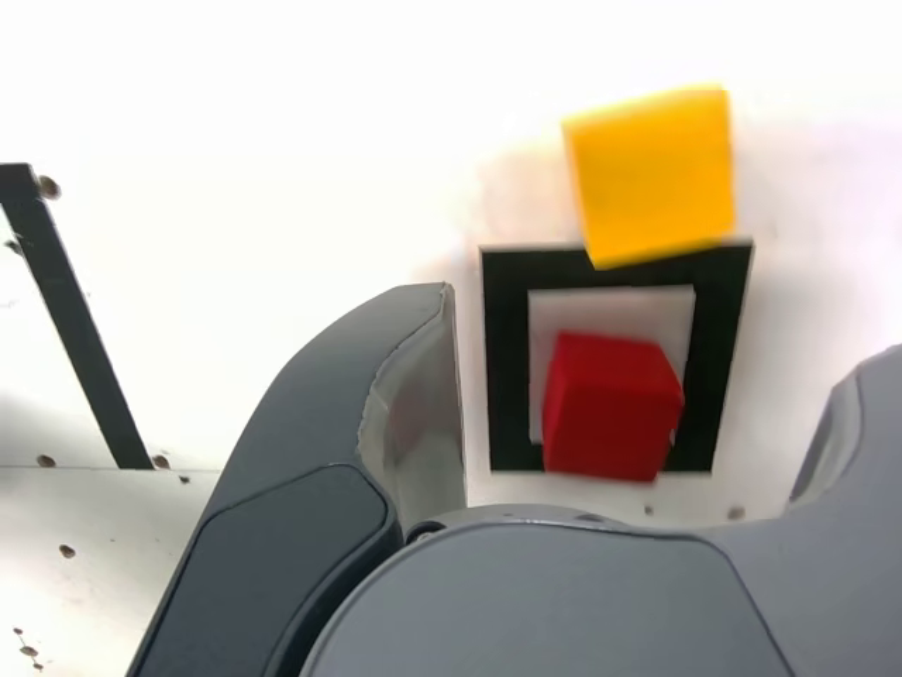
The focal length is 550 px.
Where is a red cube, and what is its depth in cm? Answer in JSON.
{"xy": [612, 409], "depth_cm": 18.8}
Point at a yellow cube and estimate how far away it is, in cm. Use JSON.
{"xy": [650, 158], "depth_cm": 14.8}
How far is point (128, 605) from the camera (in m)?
0.332
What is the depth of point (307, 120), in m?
0.192
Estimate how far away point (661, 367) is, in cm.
19.7
